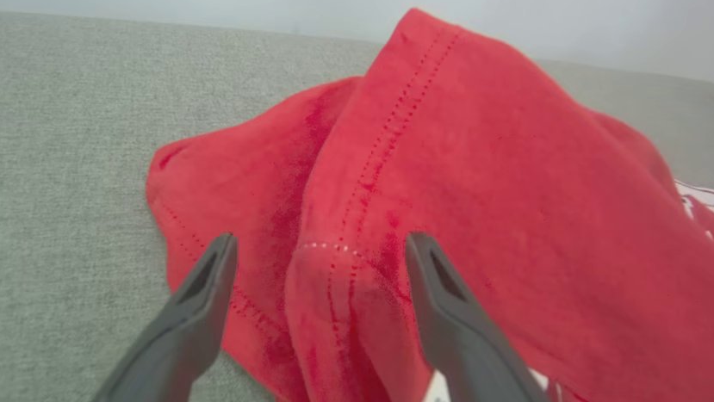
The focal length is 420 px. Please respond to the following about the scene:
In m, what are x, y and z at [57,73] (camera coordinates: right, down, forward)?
(-0.150, -0.065, 0.198)

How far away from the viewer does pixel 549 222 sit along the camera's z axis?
130 mm

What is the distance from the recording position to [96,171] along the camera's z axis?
15.9 centimetres

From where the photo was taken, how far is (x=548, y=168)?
13.4 centimetres

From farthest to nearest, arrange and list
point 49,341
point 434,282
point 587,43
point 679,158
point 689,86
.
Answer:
point 587,43
point 689,86
point 679,158
point 49,341
point 434,282

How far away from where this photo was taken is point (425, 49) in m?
0.146

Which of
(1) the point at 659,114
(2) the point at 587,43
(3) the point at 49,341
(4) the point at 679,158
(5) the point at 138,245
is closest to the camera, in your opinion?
(3) the point at 49,341

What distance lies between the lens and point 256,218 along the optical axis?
0.467ft

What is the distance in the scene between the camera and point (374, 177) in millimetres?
126

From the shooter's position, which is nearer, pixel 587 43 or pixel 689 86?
pixel 689 86

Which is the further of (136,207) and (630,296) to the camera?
(136,207)

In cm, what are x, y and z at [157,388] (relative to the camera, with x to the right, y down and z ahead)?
(-3.2, 3.0, 6.2)

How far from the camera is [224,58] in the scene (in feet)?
0.815

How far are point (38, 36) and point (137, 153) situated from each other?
12.3cm

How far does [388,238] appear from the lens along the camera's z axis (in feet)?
0.402

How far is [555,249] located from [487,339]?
0.219ft

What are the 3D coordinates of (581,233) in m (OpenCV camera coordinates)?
(0.067, 0.010, 0.128)

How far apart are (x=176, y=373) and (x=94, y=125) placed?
0.153 metres

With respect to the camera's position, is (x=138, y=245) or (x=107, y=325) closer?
(x=107, y=325)

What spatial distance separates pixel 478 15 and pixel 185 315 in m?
0.548

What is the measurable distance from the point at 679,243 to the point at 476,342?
8.9cm

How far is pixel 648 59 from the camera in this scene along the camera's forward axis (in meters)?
0.689

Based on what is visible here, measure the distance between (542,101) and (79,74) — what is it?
0.211 meters
